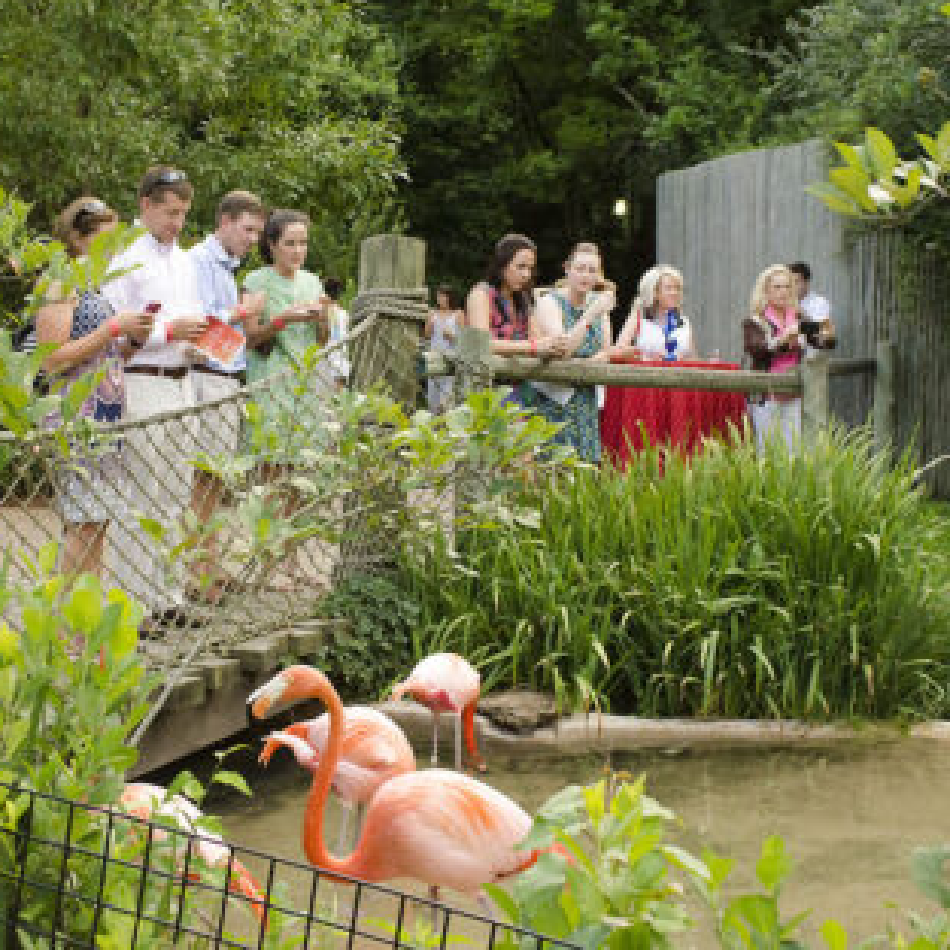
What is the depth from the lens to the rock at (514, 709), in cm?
553.1
